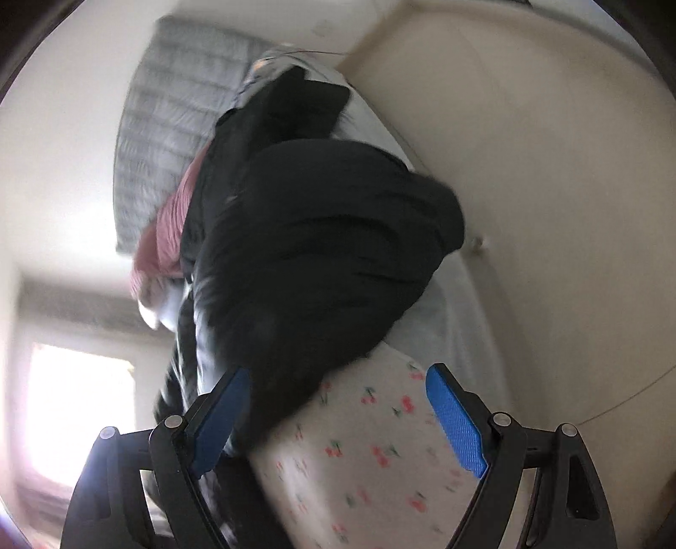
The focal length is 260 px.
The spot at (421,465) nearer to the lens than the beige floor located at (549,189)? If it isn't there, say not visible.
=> yes
